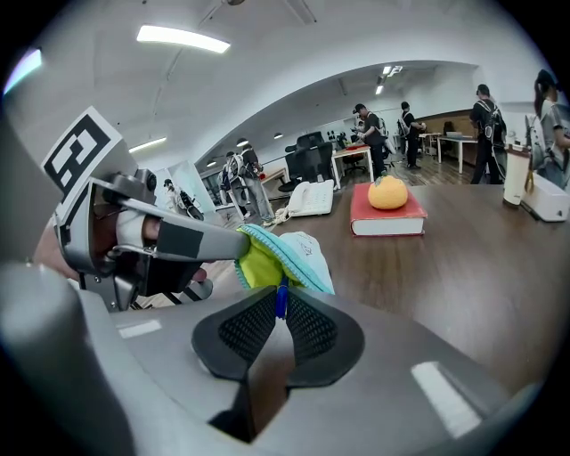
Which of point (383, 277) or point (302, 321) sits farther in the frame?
point (383, 277)

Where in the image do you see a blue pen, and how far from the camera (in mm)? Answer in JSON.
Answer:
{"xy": [280, 298], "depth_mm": 100}

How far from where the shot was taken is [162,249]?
0.230ft

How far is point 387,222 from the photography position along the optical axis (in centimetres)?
25.1

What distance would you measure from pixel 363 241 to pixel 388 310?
16.4 cm

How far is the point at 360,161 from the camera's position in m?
3.457

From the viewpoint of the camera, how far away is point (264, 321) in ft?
0.279

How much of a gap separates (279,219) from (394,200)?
376mm

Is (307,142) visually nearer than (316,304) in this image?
No

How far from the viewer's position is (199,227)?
87 mm

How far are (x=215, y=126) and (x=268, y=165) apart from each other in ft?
6.271

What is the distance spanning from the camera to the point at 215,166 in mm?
4750

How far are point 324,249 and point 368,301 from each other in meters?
0.154

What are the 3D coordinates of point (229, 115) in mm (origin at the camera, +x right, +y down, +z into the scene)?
(-1372, -2580, 2590)

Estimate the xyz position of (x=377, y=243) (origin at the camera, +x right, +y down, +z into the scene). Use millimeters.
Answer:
(202, 48, 261)

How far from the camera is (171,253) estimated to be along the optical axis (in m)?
0.074

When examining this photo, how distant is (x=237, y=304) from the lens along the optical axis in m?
0.072

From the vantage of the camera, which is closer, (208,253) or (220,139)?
(208,253)
